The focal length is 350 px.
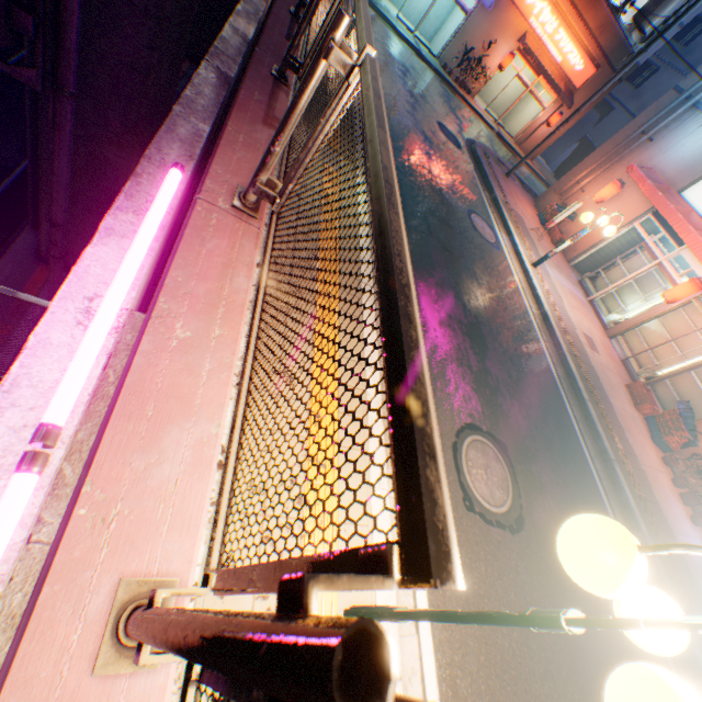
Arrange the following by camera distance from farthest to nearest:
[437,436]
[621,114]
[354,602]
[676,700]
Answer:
[621,114], [354,602], [676,700], [437,436]

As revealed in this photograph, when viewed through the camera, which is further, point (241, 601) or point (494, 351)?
point (494, 351)

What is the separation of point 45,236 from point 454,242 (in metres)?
9.30

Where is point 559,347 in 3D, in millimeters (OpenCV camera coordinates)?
(5311, -98, 8922)

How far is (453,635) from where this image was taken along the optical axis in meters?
3.36

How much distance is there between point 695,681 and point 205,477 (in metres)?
8.46

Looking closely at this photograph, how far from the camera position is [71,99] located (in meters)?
4.28

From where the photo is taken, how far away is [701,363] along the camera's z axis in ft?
33.5

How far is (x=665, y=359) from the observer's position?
39.1ft

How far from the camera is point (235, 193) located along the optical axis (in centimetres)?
263

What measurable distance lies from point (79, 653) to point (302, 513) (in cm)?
180

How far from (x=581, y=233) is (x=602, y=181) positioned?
699 centimetres

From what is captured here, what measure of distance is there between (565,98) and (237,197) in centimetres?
2692

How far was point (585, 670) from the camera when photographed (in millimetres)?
4195

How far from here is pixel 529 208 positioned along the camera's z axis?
1549 cm

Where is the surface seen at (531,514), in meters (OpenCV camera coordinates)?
(2.59, 2.36, 5.05)

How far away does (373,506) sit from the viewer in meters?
3.26

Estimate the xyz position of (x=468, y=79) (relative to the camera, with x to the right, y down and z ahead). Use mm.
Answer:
(7018, -16158, 20891)

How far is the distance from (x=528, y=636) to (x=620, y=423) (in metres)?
6.91

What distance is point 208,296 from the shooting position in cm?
205

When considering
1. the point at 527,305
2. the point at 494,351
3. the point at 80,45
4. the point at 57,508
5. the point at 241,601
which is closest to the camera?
the point at 57,508

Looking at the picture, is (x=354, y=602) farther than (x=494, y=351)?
No

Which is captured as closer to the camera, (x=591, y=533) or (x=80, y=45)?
(x=591, y=533)
